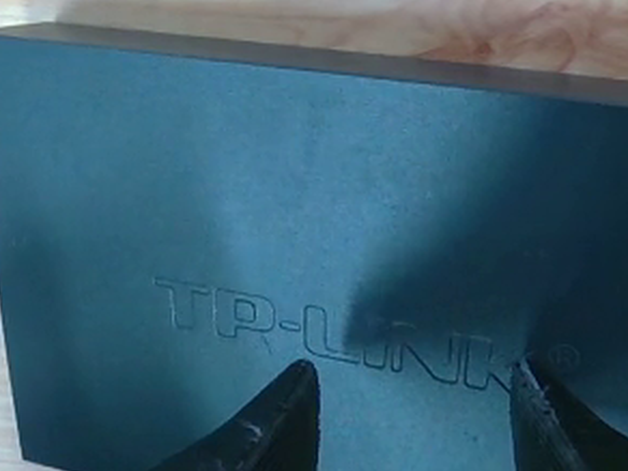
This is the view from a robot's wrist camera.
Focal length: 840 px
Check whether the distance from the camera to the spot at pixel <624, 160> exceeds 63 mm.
yep
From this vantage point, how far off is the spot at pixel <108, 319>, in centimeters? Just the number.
17.9
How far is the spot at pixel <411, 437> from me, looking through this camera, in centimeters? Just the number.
15.8
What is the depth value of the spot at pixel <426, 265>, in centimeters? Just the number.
14.5
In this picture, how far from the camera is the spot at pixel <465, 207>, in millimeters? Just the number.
138
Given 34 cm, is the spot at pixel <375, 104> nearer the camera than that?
yep
